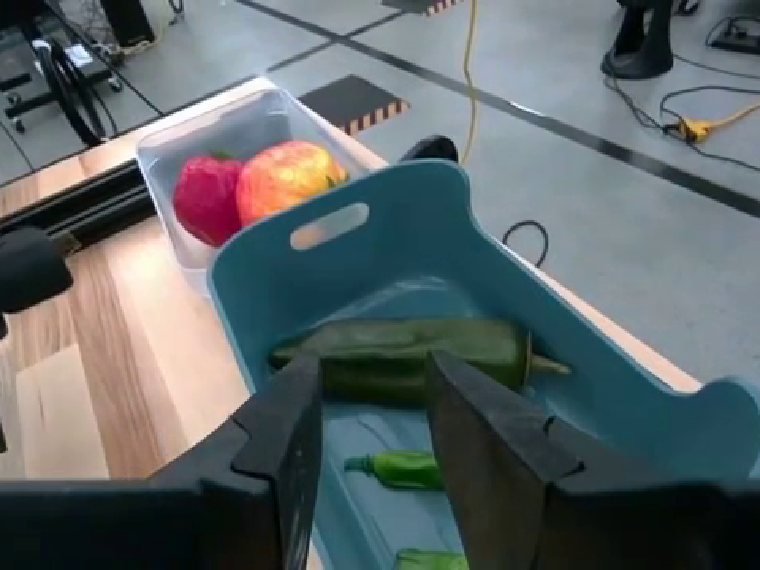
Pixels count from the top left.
Input: If the red fruit at column 205, row 200 were removed, would the number of items to the left of the gripper, from the camera's view, go down?
Output: yes
Input: Which way should the pale grey bin at column 227, row 135 slide to reach the farther side edge of the photo, left or right?
Output: right
Input: If the camera had to dodge the teal bin at column 605, row 395, which way should it dodge, right or left?
Output: left
Input: Someone behind the camera is looking at the long green pepper at column 401, row 357. Which way should they turn their head to see the red fruit at column 205, row 200, right or left?
Output: left
Input: After a horizontal flip of the image, would the long green pepper at column 401, row 357 sit on the left side of the red-yellow apple?
Output: yes
